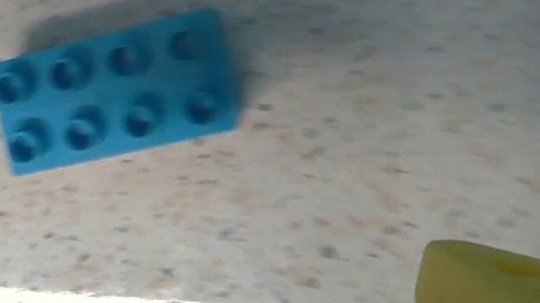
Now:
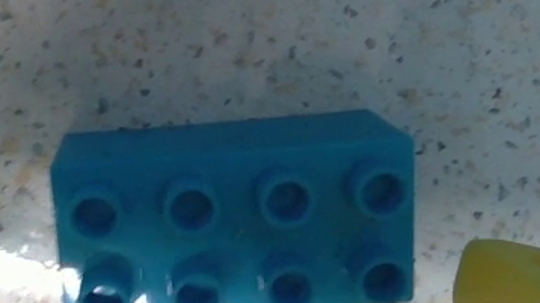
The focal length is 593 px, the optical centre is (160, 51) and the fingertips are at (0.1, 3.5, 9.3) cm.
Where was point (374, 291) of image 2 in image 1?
[198, 117]
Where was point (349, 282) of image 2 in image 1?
[181, 113]
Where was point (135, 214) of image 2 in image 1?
[32, 88]
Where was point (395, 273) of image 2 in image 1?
[212, 99]
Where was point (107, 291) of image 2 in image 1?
[26, 141]
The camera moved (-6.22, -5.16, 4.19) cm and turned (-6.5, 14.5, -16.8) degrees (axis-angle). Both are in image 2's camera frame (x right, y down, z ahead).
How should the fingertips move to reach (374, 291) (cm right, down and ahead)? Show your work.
Same point in image 1: (198, 117)
Lens distortion: small
With the camera's turn undone = (198, 117) rotated by (6.5, -14.5, 16.8) degrees = (38, 37)
Parallax in x = 38 - 374 = -336 px
Pixels from centre = 38 - 160 = -122 px
Depth = (focal length × move right - pixels from centre × move ahead) / parallax = (593 × (-6.22) - (-122) × 4.19) / (-336) = (-3688.46 - (-511.18)) / (-336) = -3177.28 / (-336) = 9.5 cm
Right of the camera = (x - centre x) × depth / focal length = (374 - 160) × 9.5 / 593 = 3.4 cm
Down from the camera = (y - centre y) × depth / focal length = (291 - 51) × 9.5 / 593 = 3.8 cm
Offset = (right, down, depth) - fingertips = (3.4, 3.8, 9.5) - (0.1, 3.5, 9.3) = (3.3, 0.3, 0.2) cm
Between the fingers? maybe
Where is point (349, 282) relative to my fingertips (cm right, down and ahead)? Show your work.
Same point in image 1: (181, 113)
Lens distortion: small
With the camera's turn undone = (181, 113) rotated by (6.5, -14.5, 16.8) degrees = (22, 28)
Parallax in x = 22 - 349 = -327 px
Pixels from centre = 22 - 160 = -138 px
Depth = (focal length × move right - pixels from centre × move ahead) / parallax = (593 × (-6.22) - (-138) × 4.19) / (-327) = (-3688.46 - (-578.22)) / (-327) = -3110.24 / (-327) = 9.5 cm
Right of the camera = (x - centre x) × depth / focal length = (349 - 160) × 9.5 / 593 = 3.0 cm
Down from the camera = (y - centre y) × depth / focal length = (282 - 51) × 9.5 / 593 = 3.7 cm
Offset = (right, down, depth) - fingertips = (3.0, 3.7, 9.5) - (0.1, 3.5, 9.3) = (2.9, 0.2, 0.2) cm
Between the fingers? maybe
